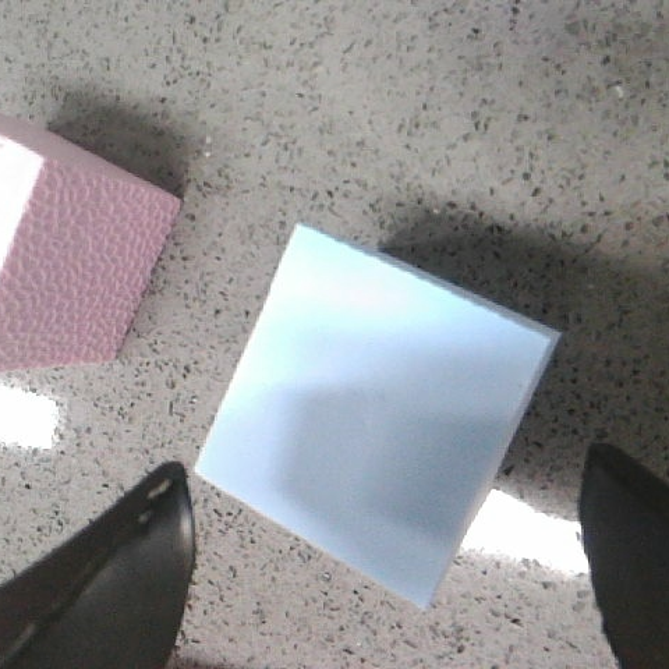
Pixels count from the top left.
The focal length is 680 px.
Does the TCP fall short of the pale blue block near (374, 404) after 50 millimetres along its heading? no
In the image from the wrist camera, what shift lines the gripper up on the pale blue block near (374, 404)? left: 4 millimetres, up: 5 millimetres
